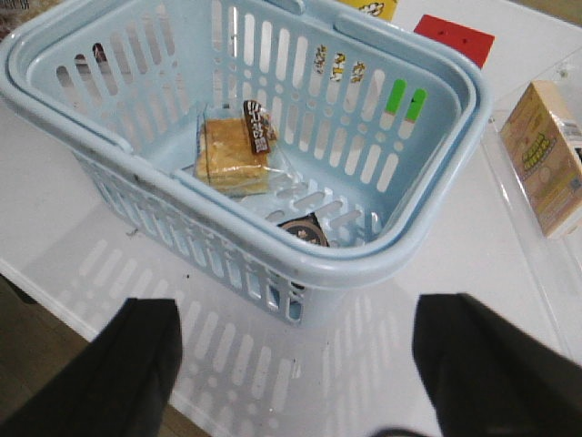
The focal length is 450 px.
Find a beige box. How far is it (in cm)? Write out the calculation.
Position in the image: (540, 132)
Endpoints: (524, 94), (578, 222)
Apparent size = sqrt((578 - 524)^2 + (222 - 94)^2) = 139 px
Actual size ≈ 15.4 cm
Distance from the camera = focal length * actual size / apparent size = 450 * 15.4 / 139 = 49.9 cm
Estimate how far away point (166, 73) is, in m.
0.46
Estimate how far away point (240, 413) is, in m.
0.36
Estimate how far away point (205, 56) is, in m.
0.47
